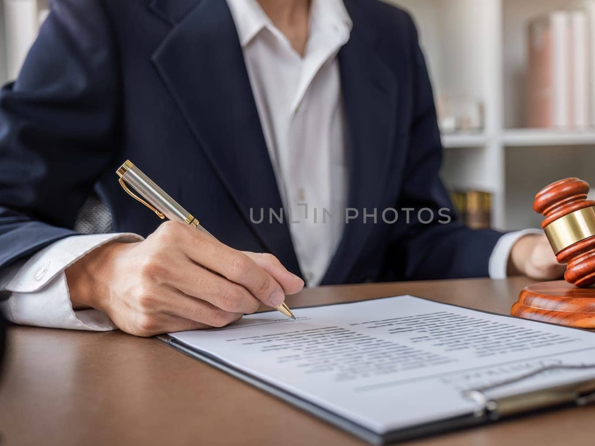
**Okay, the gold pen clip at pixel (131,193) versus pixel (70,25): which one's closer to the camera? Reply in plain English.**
The gold pen clip at pixel (131,193).

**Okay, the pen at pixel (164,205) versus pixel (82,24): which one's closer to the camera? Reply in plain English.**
The pen at pixel (164,205).

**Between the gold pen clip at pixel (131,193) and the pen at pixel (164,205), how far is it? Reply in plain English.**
Close to 27 millimeters.

